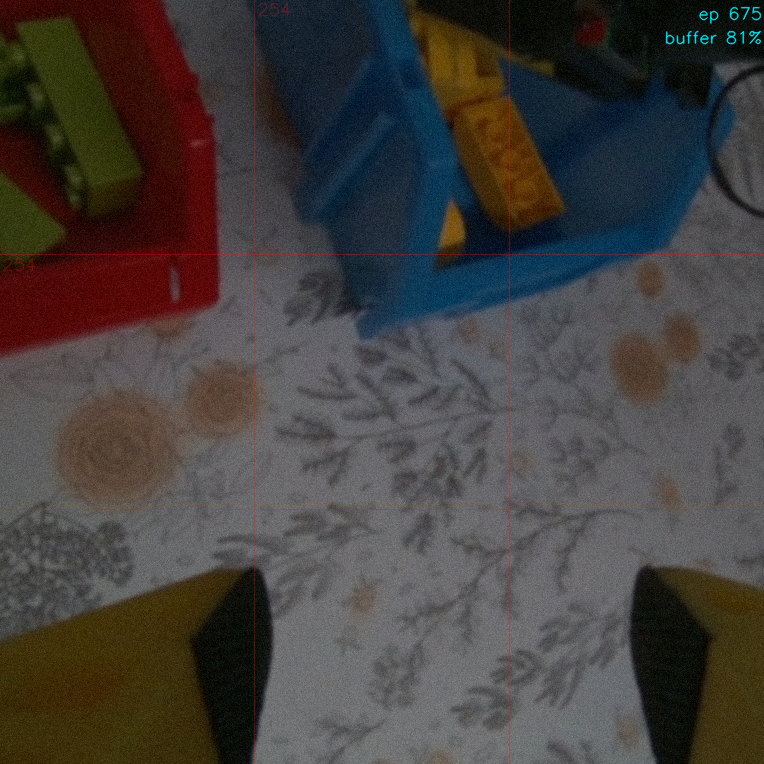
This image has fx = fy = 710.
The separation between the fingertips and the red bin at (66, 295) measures 18.6cm.
